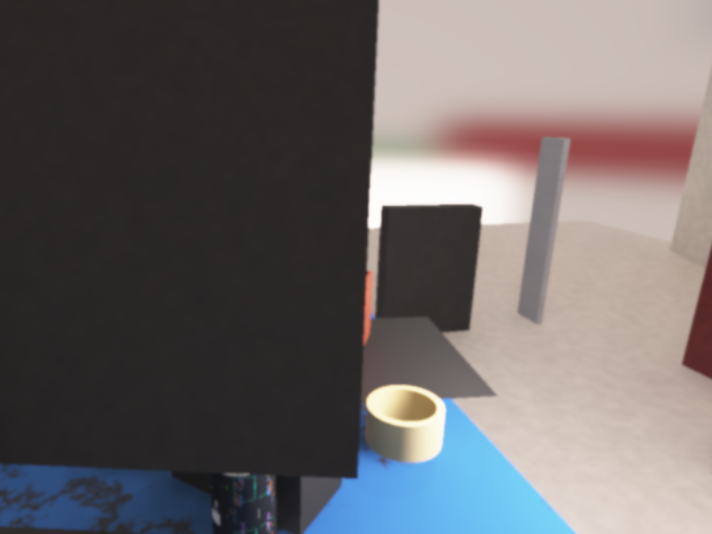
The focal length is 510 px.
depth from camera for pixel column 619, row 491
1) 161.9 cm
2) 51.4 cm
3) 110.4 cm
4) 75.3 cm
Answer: 1
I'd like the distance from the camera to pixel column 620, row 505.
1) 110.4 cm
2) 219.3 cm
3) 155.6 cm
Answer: 3
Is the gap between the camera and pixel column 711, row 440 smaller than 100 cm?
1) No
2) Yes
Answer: 1
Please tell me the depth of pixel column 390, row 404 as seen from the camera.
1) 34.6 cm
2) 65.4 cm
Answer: 2
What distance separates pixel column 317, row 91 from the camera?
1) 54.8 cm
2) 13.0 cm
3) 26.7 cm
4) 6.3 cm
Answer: 3
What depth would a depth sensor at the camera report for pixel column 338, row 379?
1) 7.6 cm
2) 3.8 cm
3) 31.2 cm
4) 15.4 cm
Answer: 3
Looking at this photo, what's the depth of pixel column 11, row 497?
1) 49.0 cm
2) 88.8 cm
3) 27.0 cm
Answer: 1
